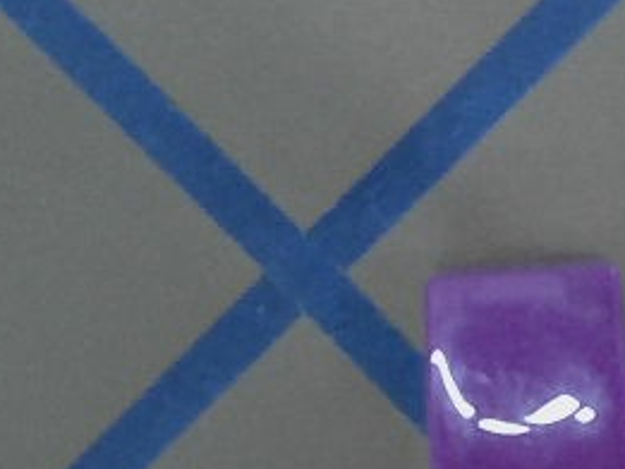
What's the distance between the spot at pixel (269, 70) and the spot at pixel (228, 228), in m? Roughly 0.029 metres
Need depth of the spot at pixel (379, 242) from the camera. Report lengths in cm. Roughly 19.3 centimetres
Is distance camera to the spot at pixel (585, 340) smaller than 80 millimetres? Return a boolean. False
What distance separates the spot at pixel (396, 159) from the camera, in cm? Roughly 19.2 centimetres
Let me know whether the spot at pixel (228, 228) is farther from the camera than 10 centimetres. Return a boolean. True
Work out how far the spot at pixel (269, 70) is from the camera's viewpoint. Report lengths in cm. Roughly 19.6 centimetres
